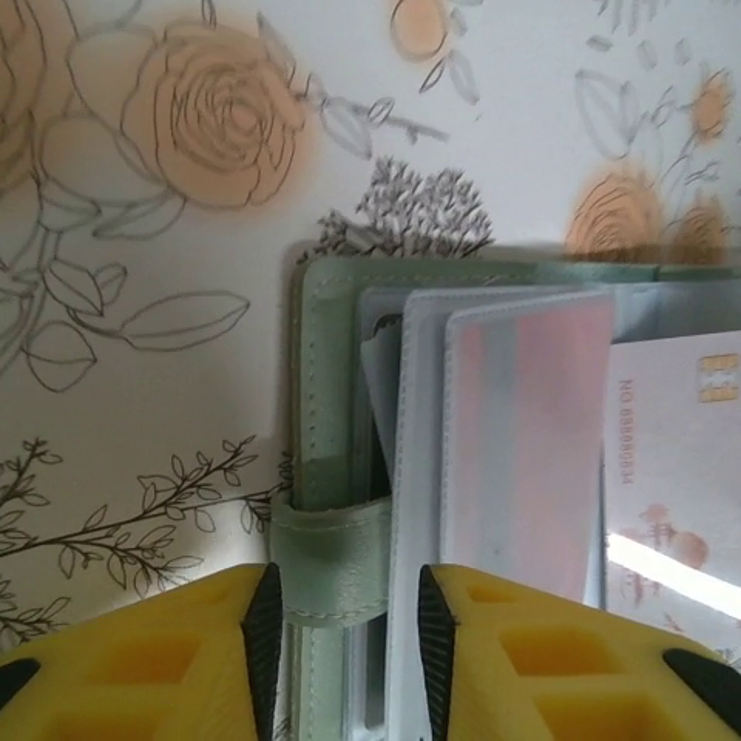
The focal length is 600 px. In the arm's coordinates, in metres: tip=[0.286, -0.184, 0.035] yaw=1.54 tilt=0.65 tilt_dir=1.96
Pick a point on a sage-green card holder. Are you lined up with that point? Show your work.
Sage-green card holder: pixel (331, 528)
Where the gripper would land if it went straight down: (318, 567)
Error right in the image ≈ 0.002 m
Error up in the image ≈ 0.006 m
Image right, in the arm's axes = (cos(yaw), sin(yaw)) = (cos(1.54), sin(1.54)) = (0.031, 1.000)
Image up, in the arm's axes = (-sin(yaw), cos(yaw)) = (-1.000, 0.031)
Move = error right × image right + error up × image up = 0.002 × (0.031, 1.000) + 0.006 × (-1.000, 0.031) = (-0.006, 0.002) m
New position = tip + move = (0.286, -0.184) + (-0.006, 0.002) = (0.280, -0.182) m
Length of the move = √((-0.006)² + 0.002²) = 0.006 m
Lined up (within 0.02 m)? 0.006 < 0.02, so yes
